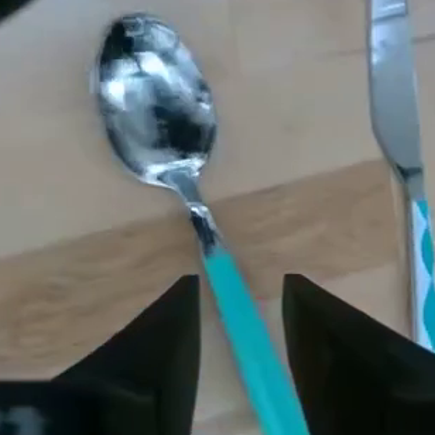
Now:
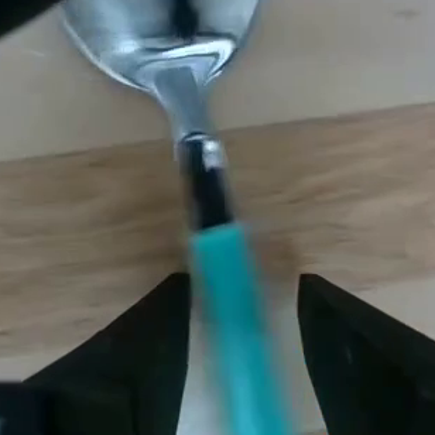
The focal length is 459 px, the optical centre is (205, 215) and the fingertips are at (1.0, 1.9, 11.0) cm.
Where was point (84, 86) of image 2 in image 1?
[122, 189]
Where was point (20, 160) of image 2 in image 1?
[84, 235]
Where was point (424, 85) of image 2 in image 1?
[310, 165]
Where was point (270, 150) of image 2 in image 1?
[232, 211]
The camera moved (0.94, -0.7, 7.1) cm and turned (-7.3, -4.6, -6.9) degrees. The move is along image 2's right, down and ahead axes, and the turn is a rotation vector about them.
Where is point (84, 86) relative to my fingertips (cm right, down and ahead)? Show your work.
In image 1: (122, 189)
Lens distortion: small
Corrected for the turn = (122, 189) rotated by (7.3, 4.6, 6.9) degrees = (166, 123)
Disparity in x = 166 - 84 = 82 px
Pixels from centre = 166 - 205 = -39 px
Depth = (focal length × move right - pixels from centre × move ahead) / disparity = (459 × 0.94 - (-39) × 7.1) / 82 = (431.46 - (-276.9)) / 82 = 708.36 / 82 = 8.6 cm
Right of the camera = (x - centre x) × depth / focal length = (84 - 205) × 8.6 / 459 = -2.3 cm
Down from the camera = (y - centre y) × depth / focal length = (86 - 215) × 8.6 / 459 = -2.4 cm
Offset = (right, down, depth) - fingertips = (-2.3, -2.4, 8.6) - (1.0, 1.9, 11.0) = (-3.3, -4.3, -2.4) cm
Between the fingers? no
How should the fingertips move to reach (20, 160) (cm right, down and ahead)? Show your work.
In image 1: (84, 235)
Lens distortion: small
Corrected for the turn = (84, 235) rotated by (7.3, 4.6, 6.9) degrees = (124, 164)
Disparity in x = 124 - 20 = 104 px
Pixels from centre = 124 - 205 = -81 px
Depth = (focal length × move right - pixels from centre × move ahead) / disparity = (459 × 0.94 - (-81) × 7.1) / 104 = (431.46 - (-575.1)) / 104 = 1006.56 / 104 = 9.7 cm
Right of the camera = (x - centre x) × depth / focal length = (20 - 205) × 9.7 / 459 = -3.9 cm
Down from the camera = (y - centre y) × depth / focal length = (160 - 215) × 9.7 / 459 = -1.2 cm
Offset = (right, down, depth) - fingertips = (-3.9, -1.2, 9.7) - (1.0, 1.9, 11.0) = (-4.9, -3.1, -1.3) cm
Between the fingers? no
